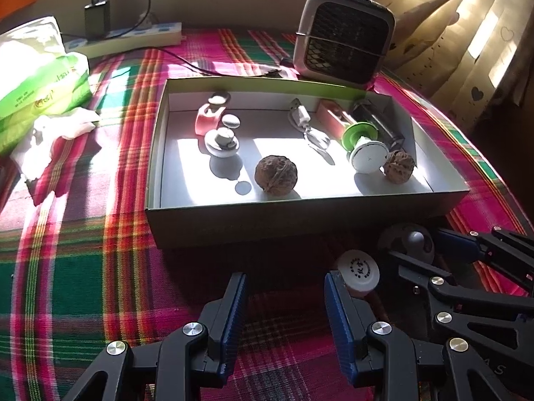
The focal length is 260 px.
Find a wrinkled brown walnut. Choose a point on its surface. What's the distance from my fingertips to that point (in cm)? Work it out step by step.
Where the fingertips would meet: at (284, 279), depth ≈ 13.1 cm
Wrinkled brown walnut: at (275, 172), depth ≈ 16.2 cm
Ahead = object depth − fingertip depth = 16.2 − 13.1 = 3.1 cm
Right of the fingertips ≈ -0.6 cm
Down from the fingertips ≈ -5.9 cm
Total distance = √(ahead² + right² + down²) = √(3.1² + (-0.6)² + (-5.9)²) = 6.7 cm
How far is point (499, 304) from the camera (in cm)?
8.7
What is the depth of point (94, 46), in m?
0.27
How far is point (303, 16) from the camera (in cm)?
26.6
